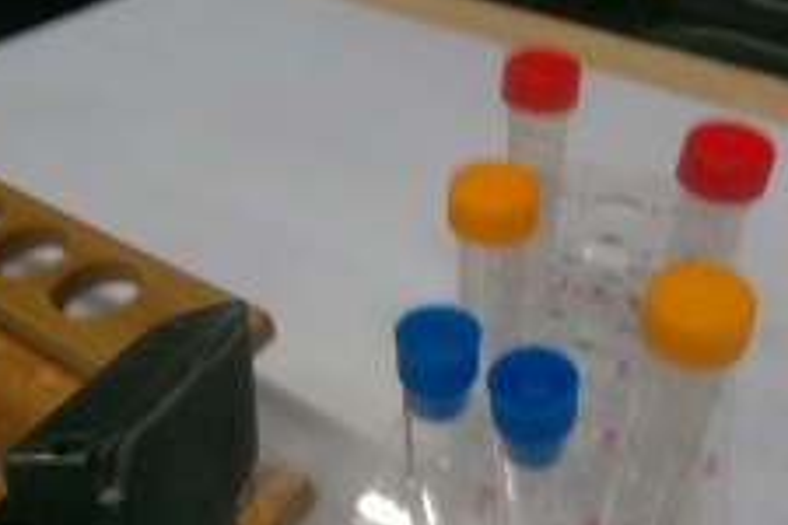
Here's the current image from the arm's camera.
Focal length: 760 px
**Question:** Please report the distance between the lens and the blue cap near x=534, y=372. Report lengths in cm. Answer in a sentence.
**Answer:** The camera sees the blue cap near x=534, y=372 at a depth of 13.7 cm.

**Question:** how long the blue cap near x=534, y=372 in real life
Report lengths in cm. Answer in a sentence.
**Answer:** In the real world, the longest dimension of the blue cap near x=534, y=372 is about 2.1 cm.

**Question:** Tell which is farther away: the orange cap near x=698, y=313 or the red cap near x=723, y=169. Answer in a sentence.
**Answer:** In terms of distance to the camera, between the orange cap near x=698, y=313 and the red cap near x=723, y=169 the larger belongs to the red cap.

